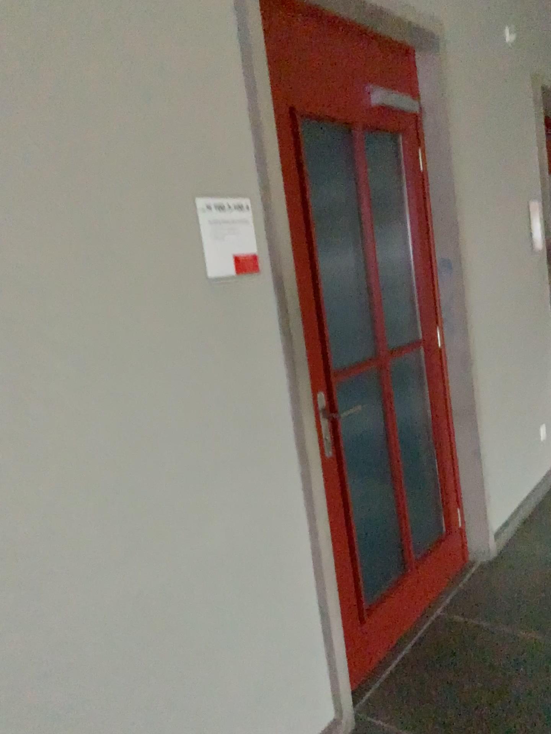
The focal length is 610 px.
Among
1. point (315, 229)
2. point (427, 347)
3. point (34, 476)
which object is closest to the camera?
point (34, 476)

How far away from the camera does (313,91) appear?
6.83 ft

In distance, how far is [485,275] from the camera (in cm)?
321

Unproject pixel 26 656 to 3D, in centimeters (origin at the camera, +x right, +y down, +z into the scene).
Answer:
(-48, 58, 119)

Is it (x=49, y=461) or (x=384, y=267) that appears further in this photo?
(x=384, y=267)

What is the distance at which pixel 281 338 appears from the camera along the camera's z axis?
71.3 inches

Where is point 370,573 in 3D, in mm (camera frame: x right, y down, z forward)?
(383, 857, 2449)

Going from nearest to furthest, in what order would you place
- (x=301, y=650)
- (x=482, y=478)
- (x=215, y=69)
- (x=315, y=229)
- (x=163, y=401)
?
(x=163, y=401), (x=215, y=69), (x=301, y=650), (x=315, y=229), (x=482, y=478)

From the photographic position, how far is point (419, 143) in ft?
8.81

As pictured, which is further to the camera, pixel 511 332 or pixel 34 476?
pixel 511 332

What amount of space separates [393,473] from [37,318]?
1.82 meters

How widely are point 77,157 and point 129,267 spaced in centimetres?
25

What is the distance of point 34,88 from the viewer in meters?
1.23

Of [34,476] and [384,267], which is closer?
[34,476]

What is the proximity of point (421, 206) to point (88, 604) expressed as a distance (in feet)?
6.90

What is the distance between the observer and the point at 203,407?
62.0 inches

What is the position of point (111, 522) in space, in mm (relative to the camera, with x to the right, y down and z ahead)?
(-356, 357, 1345)

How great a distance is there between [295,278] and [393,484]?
3.89ft

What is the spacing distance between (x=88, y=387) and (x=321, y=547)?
953 millimetres

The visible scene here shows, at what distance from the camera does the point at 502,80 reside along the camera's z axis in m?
3.42

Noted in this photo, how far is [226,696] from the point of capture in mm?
1606

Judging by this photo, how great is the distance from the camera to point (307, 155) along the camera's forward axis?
2037 millimetres

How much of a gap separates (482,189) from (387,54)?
3.16 feet
